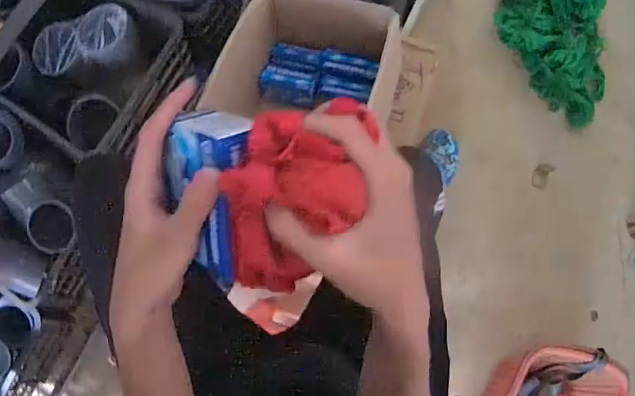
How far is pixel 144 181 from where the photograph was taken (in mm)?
293

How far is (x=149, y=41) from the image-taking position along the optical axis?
892 millimetres

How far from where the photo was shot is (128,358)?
1.039ft

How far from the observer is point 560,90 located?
1197 mm

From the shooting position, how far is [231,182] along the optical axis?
0.268 m

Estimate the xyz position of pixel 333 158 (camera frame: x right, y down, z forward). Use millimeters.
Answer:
(9, -22, 270)

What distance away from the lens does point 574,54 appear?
117.6 centimetres

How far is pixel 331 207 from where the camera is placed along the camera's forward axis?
264 millimetres

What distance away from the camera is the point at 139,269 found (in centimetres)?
29.6

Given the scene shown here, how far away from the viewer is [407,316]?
298mm
